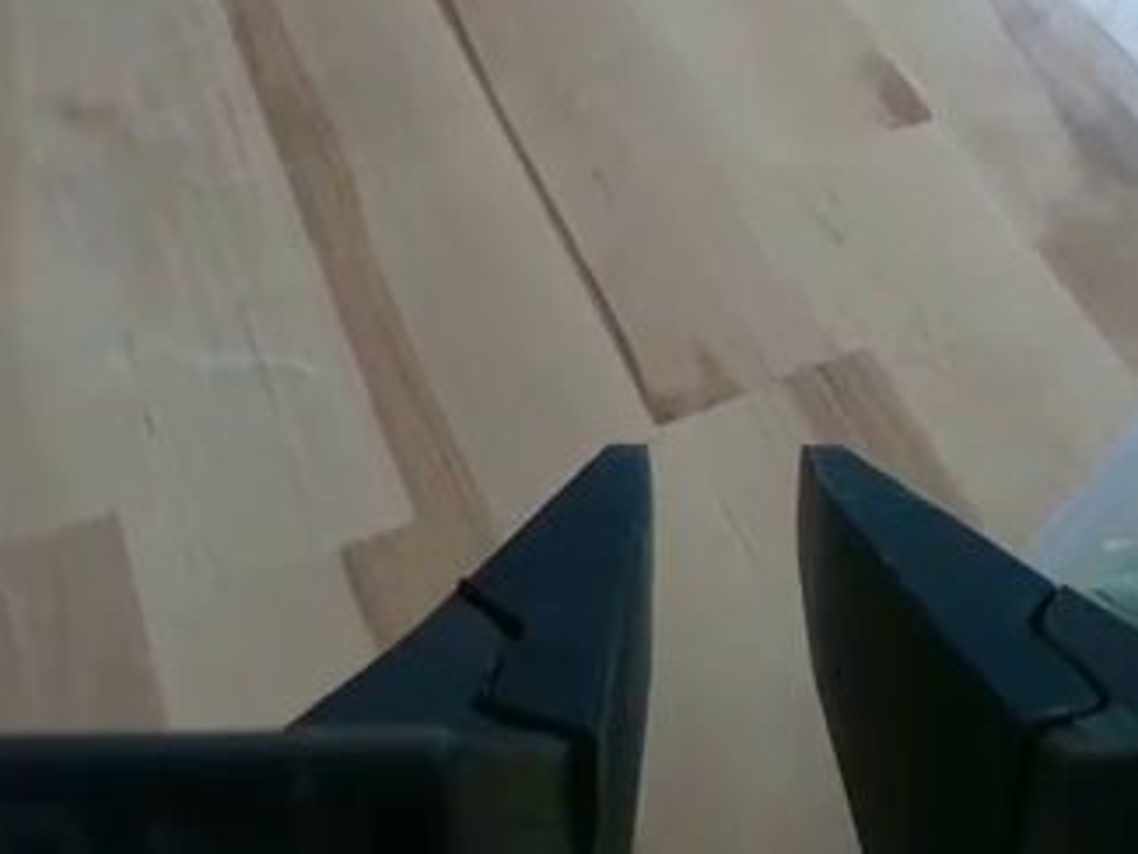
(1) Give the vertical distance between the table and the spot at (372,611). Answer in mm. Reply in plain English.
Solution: It's 0 millimetres up.
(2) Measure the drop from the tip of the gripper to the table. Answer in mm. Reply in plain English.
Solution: I'd estimate 76 millimetres.
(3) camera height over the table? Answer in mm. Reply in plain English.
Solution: The camera is at 176 millimetres.
